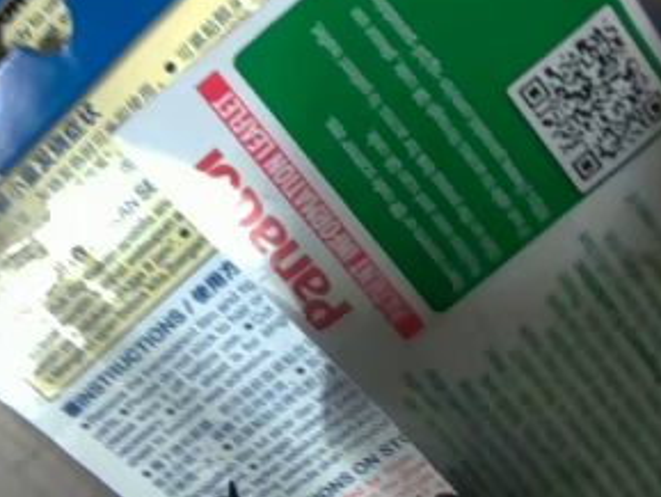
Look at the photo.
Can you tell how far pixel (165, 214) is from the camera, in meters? Its depth is about 0.108 m.
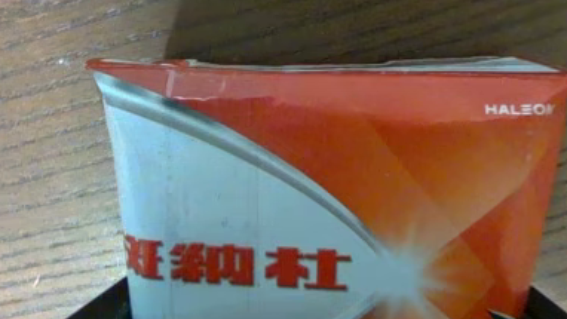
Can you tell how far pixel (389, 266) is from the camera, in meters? Its depth is about 0.068 m.
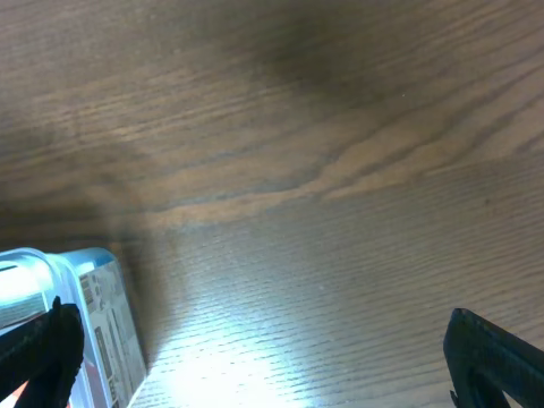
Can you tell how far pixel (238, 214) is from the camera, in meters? Its depth is about 0.272 m.
